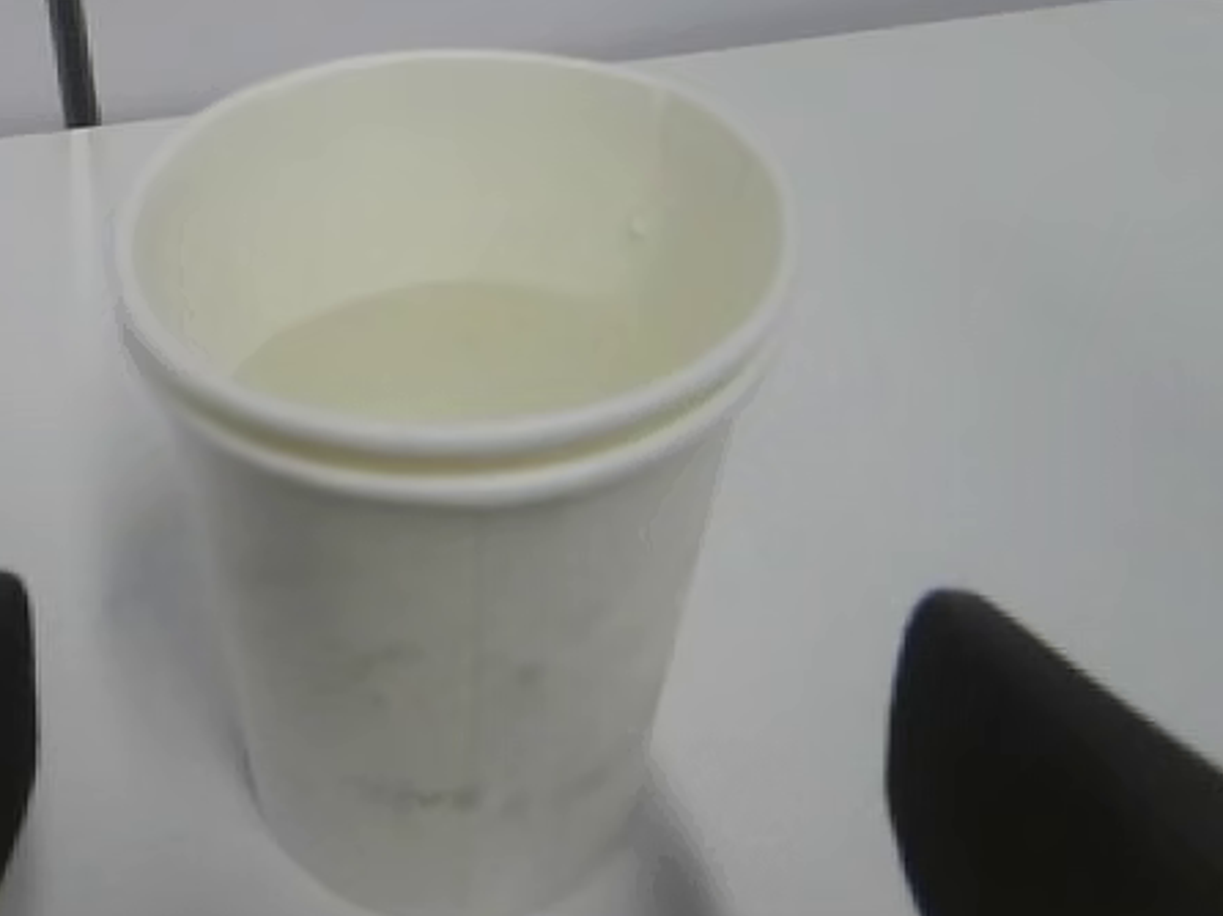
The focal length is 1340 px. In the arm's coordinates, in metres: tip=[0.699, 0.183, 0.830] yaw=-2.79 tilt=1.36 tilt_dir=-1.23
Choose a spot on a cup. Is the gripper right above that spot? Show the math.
Cup: pixel (456, 303)
Spot straight below the gripper: (478, 642)
Gap right in the picture ≈ -0.002 m
Gap up in the picture ≈ 0.070 m
Picture right, in the arm's axes = (cos(yaw), sin(yaw)) = (cos(-2.79), sin(-2.79)) = (-0.939, -0.344)
Picture up, in the arm's axes = (-sin(yaw), cos(yaw)) = (0.344, -0.939)
Move = gap right · picture right + gap up · picture up = -0.002 · (-0.939, -0.344) + 0.070 · (0.344, -0.939) = (0.026, -0.065) m
New position = tip + move = (0.699, 0.183) + (0.026, -0.065) = (0.725, 0.118) m
Length of the move = √(0.026² + (-0.065)²) = 0.070 m
Lined up (within 0.02 m)? 0.070 ≥ 0.02, so no
